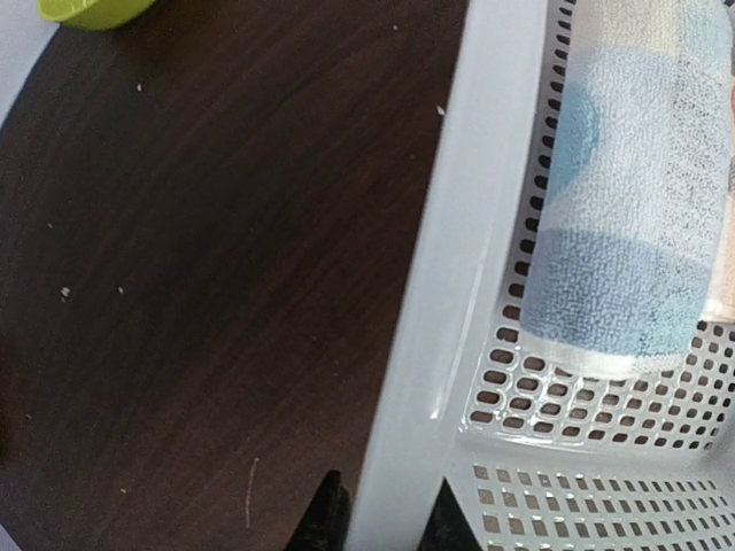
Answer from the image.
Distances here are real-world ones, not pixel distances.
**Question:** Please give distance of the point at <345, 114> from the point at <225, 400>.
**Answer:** around 159 mm

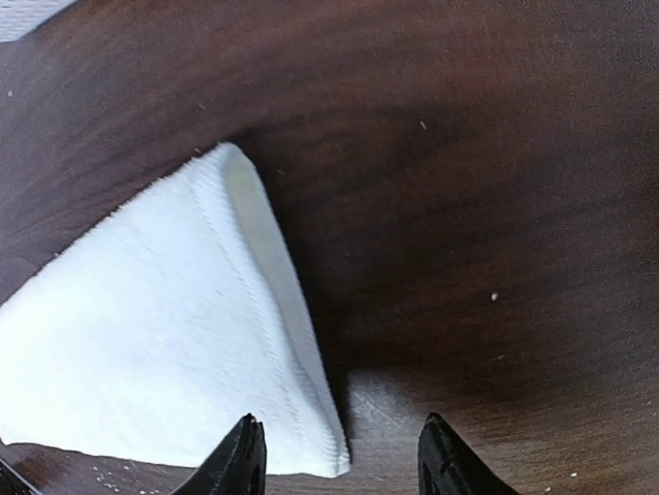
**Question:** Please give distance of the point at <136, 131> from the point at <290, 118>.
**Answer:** around 75 mm

